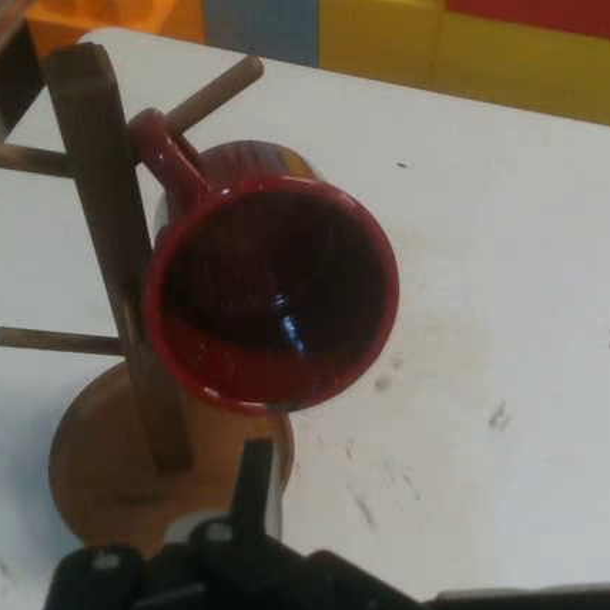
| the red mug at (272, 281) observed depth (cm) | 40.6 |
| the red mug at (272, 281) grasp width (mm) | 91 |
